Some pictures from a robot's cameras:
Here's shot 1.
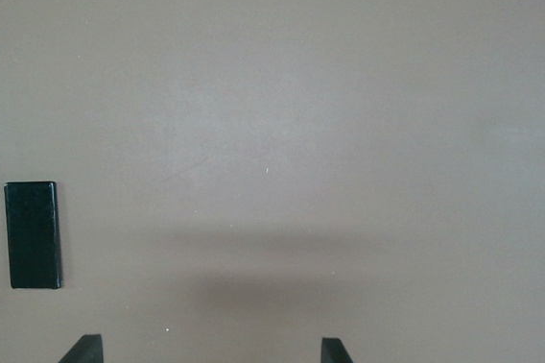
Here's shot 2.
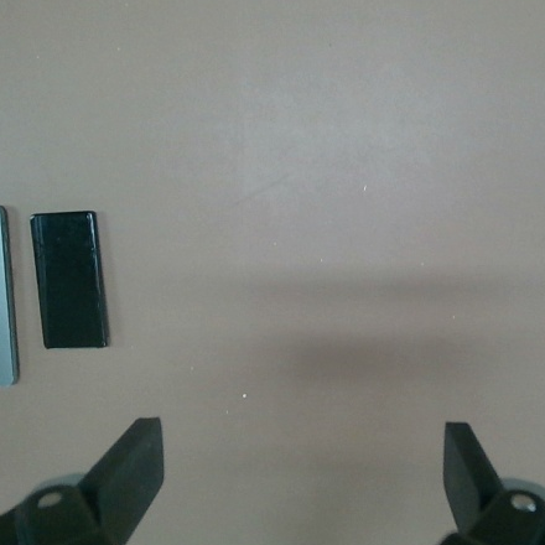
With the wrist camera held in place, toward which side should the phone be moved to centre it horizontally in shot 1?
right
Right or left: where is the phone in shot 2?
left
